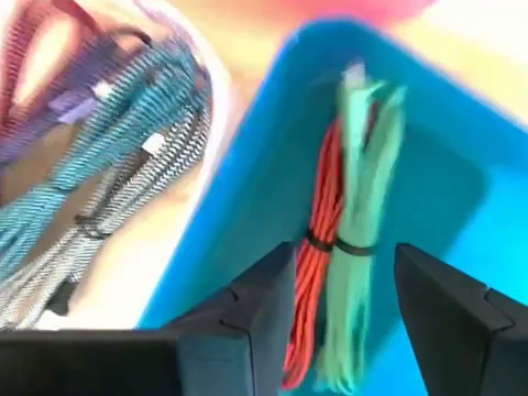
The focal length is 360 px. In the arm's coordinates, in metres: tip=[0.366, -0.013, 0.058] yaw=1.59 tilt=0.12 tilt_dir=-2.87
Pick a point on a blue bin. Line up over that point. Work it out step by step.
Blue bin: pixel (498, 205)
Going straight down, the gripper lands at: (342, 210)
Error right in the picture ~ 0.081 m
Error up in the picture ~ -0.003 m
Picture right, in the arm's axes = (cos(yaw), sin(yaw)) = (cos(1.59), sin(1.59)) = (-0.019, 1.000)
Picture up, in the arm's axes = (-sin(yaw), cos(yaw)) = (-1.000, -0.019)
Move = error right * picture right + error up * picture up = 0.081 * (-0.019, 1.000) + (-0.003) * (-1.000, -0.019) = (0.001, 0.081) m
New position = tip + move = (0.366, -0.013) + (0.001, 0.081) = (0.367, 0.068) m
Distance to move = sqrt(0.001**2 + 0.081**2) = 0.081 m
Already lined up (within 0.02 m)? 0.081 >= 0.02, so no
